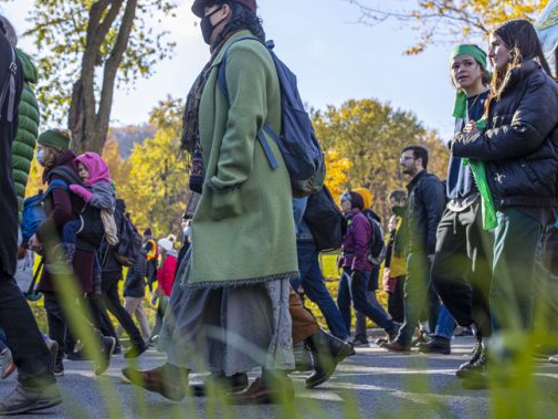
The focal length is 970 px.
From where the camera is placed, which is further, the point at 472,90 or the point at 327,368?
the point at 472,90

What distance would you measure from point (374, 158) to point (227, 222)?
60051 millimetres

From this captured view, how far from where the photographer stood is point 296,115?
505cm

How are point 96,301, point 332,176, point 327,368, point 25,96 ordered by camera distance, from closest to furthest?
point 327,368
point 25,96
point 96,301
point 332,176

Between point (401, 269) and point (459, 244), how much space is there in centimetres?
634

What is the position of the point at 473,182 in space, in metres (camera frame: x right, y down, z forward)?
(1.16, -0.16, 5.91)

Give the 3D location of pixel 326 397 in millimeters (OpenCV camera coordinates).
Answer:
(242, 958, 4983)

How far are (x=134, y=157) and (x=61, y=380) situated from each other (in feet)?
208

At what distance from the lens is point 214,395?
1.23 m

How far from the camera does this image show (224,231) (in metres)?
4.84

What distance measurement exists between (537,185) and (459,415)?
165cm

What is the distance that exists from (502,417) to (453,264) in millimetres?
5429

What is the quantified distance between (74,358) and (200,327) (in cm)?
492

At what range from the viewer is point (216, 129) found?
490 centimetres

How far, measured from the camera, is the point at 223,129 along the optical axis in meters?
4.93

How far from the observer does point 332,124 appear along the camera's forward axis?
64.7 m

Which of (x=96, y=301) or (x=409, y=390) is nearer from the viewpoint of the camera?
(x=409, y=390)

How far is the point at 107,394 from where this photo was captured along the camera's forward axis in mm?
1138

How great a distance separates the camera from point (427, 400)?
3.76 feet

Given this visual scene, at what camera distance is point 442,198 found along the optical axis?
9.01 metres

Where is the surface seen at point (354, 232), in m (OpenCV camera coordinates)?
(0.90, 0.28, 11.73)

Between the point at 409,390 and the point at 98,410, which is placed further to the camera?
the point at 98,410

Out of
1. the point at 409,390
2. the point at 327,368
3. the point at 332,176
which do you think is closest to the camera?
the point at 409,390
